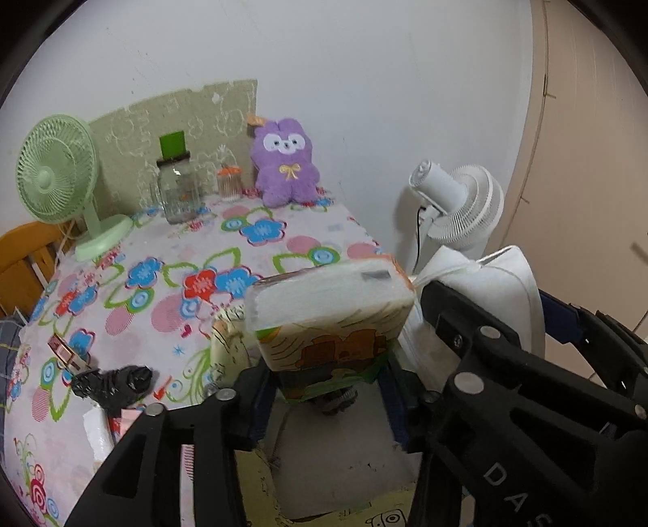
[request] Depth estimate for the flowered table at (169, 284), please. Use a full sentence.
[reply] From the viewpoint of this photo, the flowered table at (169, 284) is 12.1 inches away.
[request] Distance from camera: which is greater, the tissue pack at (330, 316) or the small orange-topped jar at (229, 183)? Use a full sentence.
[reply] Between the small orange-topped jar at (229, 183) and the tissue pack at (330, 316), the one that lies farther from the camera is the small orange-topped jar.
[request] I wonder if the green lid at (173, 144) is further away from the camera than pixel (352, 420).
[reply] Yes
[request] Quick one: depth of pixel (264, 106)? Use a full sentence.
[reply] Measured from the camera, pixel (264, 106) is 18.2 inches away.
[request] The pale box at (345, 458) and pixel (533, 262): how much farther off is the second one? Use a full sentence.
[reply] Seen from the camera, pixel (533, 262) lies further off than the pale box at (345, 458) by about 25.3 inches.
